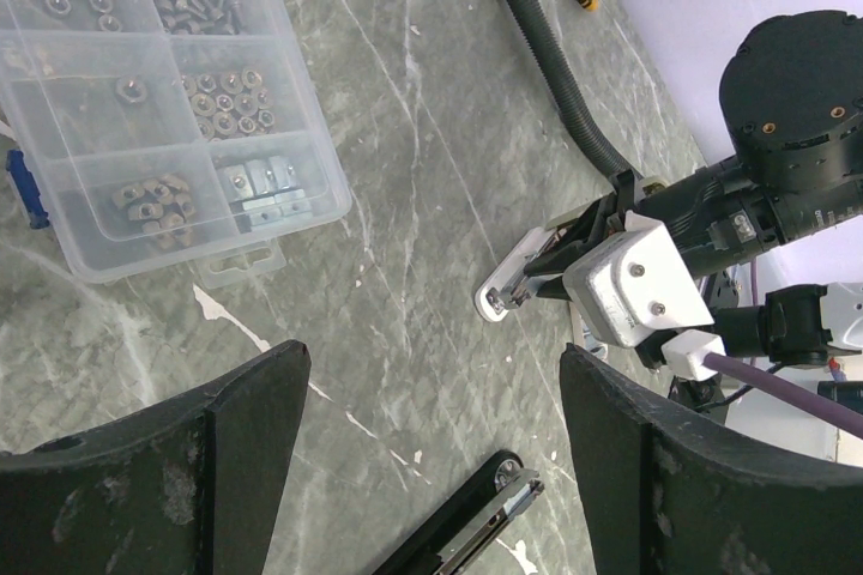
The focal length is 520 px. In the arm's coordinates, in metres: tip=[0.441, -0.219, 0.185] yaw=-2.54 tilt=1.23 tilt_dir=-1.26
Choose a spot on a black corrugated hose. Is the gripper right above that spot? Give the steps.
Black corrugated hose: pixel (601, 152)
Spot straight below the gripper: (241, 379)
Gap right in the picture ≈ 0.321 m
Gap up in the picture ≈ 0.241 m
Picture right, in the arm's axes = (cos(yaw), sin(yaw)) = (cos(-2.54), sin(-2.54)) = (-0.824, -0.566)
Picture up, in the arm's axes = (-sin(yaw), cos(yaw)) = (0.566, -0.824)
Move = gap right × picture right + gap up × picture up = 0.321 × (-0.824, -0.566) + 0.241 × (0.566, -0.824) = (-0.128, -0.380) m
New position = tip + move = (0.441, -0.219) + (-0.128, -0.380) = (0.313, -0.599) m
Length of the move = √((-0.128)² + (-0.380)²) = 0.401 m
Lined up (within 0.02 m)? 0.401 ≥ 0.02, so no
